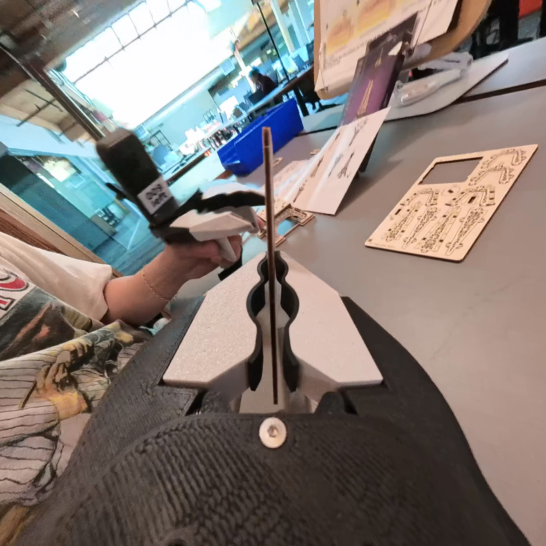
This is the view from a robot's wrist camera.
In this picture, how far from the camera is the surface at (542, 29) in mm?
roughly 1222 mm
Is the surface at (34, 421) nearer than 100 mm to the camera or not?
nope
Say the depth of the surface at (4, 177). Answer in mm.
roughly 4104 mm
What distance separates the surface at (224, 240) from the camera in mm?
roughly 225 mm
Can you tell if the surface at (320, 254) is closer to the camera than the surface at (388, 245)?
nope
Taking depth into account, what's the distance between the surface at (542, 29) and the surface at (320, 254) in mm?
roughly 2098 mm
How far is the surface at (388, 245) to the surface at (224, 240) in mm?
roughly 167 mm
